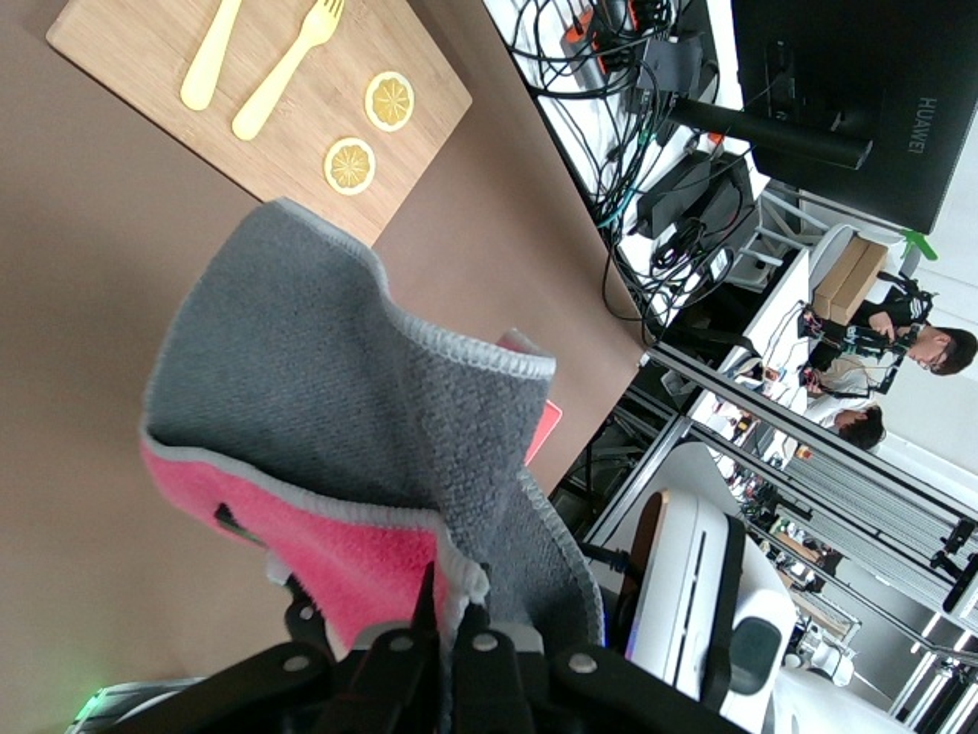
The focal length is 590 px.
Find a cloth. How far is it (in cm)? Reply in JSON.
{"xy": [358, 431], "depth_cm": 16.3}
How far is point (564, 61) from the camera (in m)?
0.70
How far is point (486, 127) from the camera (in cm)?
70.2
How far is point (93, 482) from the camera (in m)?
0.59
